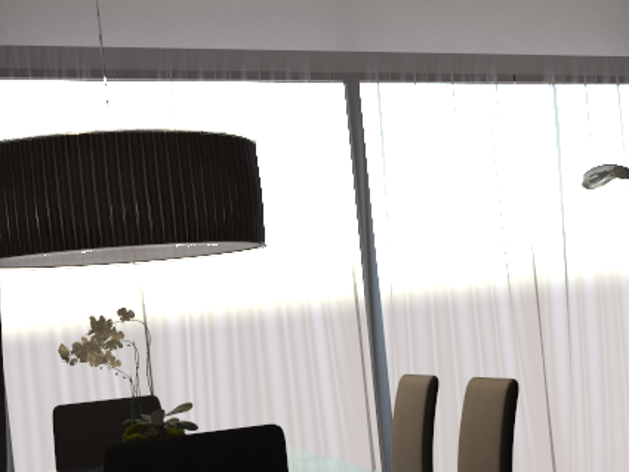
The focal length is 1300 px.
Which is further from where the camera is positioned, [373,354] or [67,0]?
[373,354]

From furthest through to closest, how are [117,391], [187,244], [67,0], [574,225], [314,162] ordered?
[574,225] → [314,162] → [117,391] → [67,0] → [187,244]

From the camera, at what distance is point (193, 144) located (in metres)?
3.66

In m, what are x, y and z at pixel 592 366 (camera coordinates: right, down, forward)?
(1.61, 0.76, 7.50)

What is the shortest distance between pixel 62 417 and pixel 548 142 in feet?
11.8

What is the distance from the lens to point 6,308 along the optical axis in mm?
6506

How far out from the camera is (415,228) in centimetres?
719

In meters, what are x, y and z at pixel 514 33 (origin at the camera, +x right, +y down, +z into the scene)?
(0.97, -1.00, 6.42)

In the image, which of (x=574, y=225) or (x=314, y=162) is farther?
(x=574, y=225)

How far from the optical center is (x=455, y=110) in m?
7.30

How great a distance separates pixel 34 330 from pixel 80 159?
3135 millimetres

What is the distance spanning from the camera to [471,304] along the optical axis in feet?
23.7

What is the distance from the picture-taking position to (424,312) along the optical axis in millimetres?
7148

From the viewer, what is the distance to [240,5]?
5.61m

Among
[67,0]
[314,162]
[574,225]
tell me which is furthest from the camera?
[574,225]

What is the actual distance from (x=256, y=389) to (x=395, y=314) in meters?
0.88

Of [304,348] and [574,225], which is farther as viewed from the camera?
[574,225]

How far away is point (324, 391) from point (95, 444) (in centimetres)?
217

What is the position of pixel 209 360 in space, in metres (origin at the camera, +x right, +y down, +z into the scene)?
(-0.52, 0.63, 6.79)

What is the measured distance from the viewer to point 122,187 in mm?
3568

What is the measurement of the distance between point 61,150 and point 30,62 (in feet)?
10.5

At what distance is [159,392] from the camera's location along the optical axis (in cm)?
667

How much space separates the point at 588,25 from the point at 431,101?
1.25m
